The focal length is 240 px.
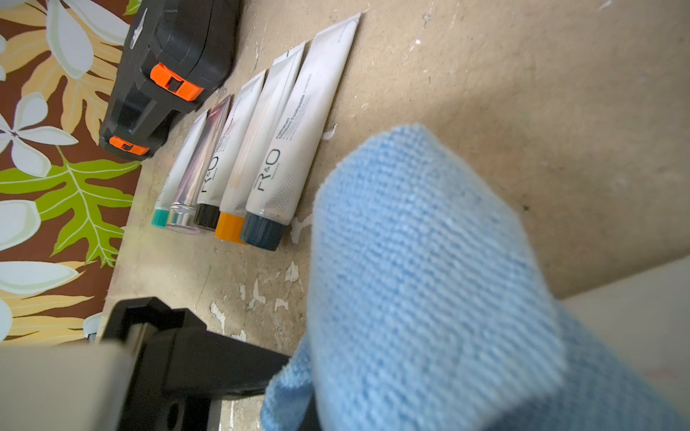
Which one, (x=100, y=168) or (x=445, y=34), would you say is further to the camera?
(x=100, y=168)

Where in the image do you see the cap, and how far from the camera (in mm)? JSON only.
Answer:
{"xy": [263, 229], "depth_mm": 160}

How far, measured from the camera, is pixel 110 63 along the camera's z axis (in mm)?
531

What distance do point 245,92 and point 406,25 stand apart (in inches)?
7.10

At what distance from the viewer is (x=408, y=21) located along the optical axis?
0.150 m

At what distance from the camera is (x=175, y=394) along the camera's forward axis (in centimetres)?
8.7

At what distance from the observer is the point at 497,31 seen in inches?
4.53

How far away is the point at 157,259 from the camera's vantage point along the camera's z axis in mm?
359

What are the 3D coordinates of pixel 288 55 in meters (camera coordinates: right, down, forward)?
(-0.052, -0.139, 0.226)

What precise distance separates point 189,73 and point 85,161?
0.426 meters

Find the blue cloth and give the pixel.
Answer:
(429,279)

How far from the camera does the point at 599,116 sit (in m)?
0.087

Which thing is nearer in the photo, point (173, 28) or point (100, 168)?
point (173, 28)

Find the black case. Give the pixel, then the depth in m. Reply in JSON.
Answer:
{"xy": [168, 55], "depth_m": 0.275}

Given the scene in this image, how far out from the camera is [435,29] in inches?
5.40

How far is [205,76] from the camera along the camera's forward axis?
0.303m

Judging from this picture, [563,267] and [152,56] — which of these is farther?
[152,56]

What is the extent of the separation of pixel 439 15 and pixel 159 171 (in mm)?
500

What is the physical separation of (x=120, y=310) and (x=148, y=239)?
1.278ft

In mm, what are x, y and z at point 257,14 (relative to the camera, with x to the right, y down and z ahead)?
(-106, -231, 299)
